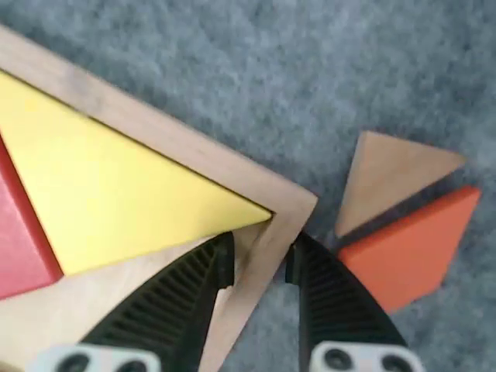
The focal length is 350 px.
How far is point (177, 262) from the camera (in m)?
0.10
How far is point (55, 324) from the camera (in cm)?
12.8
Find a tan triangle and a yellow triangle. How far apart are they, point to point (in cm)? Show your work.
Tan triangle: pixel (387, 174), depth ≈ 11.1 cm
Yellow triangle: pixel (117, 201), depth ≈ 11.2 cm
Gap across the image ≈ 8.6 cm
Depth gap = 11.2 − 11.1 = 0.1 cm
Total distance = √(gap across the image² + depth gap²) = √(8.6² + 0.1²) = 8.6 cm
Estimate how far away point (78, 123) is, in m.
0.10
